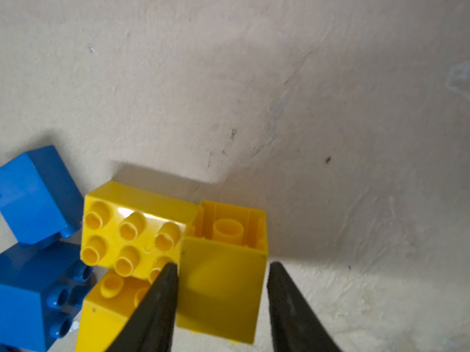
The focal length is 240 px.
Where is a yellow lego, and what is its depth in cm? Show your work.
Position in the image: (224, 249)
Opposite edges: (178, 263), (263, 278)
Size in pixels = √((263 - 178)² + (278 - 263)²) = 86 px
Real size ≈ 3.0 cm
Distance from the camera = focal length · real size / size in pixels = 240 · 3.0 / 86 = 8.4 cm
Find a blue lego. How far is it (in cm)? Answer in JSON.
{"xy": [33, 192], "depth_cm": 11.6}
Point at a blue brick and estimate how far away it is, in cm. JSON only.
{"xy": [26, 291], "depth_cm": 10.7}
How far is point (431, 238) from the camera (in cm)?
10.6
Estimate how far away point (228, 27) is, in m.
0.102
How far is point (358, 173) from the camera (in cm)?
10.5
